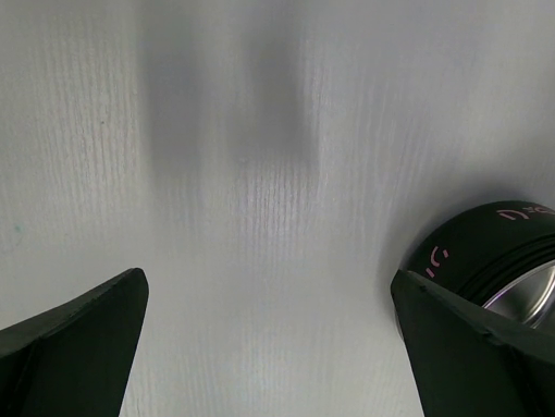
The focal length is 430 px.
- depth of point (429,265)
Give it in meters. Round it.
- 0.23 m
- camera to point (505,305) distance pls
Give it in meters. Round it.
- 0.26 m
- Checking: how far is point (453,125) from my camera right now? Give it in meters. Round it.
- 0.22 m
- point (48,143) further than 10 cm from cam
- Yes
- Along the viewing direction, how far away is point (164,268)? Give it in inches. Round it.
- 9 in
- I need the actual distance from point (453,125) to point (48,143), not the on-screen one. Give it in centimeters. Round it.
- 19 cm
